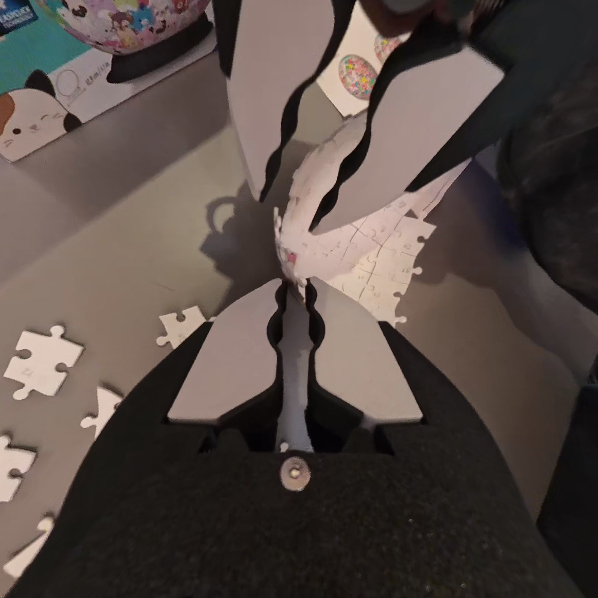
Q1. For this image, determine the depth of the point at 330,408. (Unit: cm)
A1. About 6.9 cm.

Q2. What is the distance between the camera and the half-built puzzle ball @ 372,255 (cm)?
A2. About 20.4 cm.

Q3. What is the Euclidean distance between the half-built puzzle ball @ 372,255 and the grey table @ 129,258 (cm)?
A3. About 17.3 cm.

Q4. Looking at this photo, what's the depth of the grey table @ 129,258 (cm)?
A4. About 15.9 cm.

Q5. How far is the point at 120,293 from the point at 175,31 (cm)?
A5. About 16.5 cm.

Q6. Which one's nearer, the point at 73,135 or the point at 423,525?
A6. The point at 423,525.

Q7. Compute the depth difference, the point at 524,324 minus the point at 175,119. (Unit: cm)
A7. About 12.5 cm.

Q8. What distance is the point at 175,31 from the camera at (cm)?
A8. About 15.4 cm.

